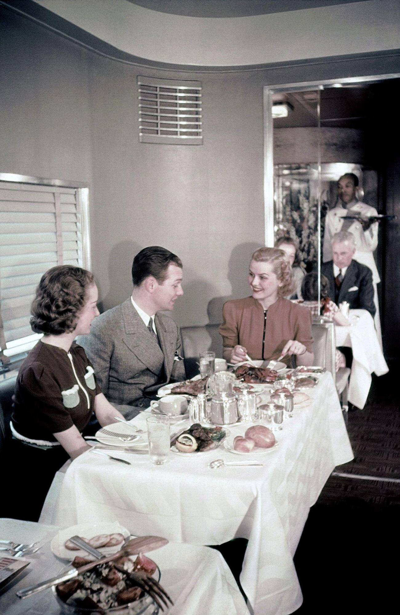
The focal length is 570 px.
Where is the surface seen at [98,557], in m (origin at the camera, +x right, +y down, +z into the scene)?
(-0.19, 0.48, 1.09)

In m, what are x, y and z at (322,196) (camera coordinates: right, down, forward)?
(1.29, -1.17, 6.02)

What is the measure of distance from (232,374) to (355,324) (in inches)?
89.3

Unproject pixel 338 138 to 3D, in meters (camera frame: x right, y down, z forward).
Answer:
(1.46, -1.78, 6.01)

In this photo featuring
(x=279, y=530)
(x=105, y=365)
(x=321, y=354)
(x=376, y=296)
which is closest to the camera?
(x=279, y=530)

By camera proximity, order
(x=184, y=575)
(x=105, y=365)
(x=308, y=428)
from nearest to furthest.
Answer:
(x=184, y=575) < (x=308, y=428) < (x=105, y=365)

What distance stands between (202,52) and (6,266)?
199 centimetres

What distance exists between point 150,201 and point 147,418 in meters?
2.47

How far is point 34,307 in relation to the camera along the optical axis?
2.09 metres

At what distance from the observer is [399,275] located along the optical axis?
5.92 metres

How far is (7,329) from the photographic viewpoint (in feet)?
9.59

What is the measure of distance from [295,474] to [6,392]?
1294 mm

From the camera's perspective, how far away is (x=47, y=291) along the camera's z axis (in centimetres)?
210

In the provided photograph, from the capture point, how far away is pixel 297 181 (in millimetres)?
4094

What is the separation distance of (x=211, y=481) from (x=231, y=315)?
1.59 meters

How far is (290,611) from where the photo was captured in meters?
1.69

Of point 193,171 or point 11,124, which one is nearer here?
point 11,124

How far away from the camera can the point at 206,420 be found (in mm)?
1985

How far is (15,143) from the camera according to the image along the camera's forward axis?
2.90 metres

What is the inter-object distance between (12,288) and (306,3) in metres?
2.48

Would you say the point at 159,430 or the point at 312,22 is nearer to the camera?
the point at 159,430

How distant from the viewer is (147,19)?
142 inches
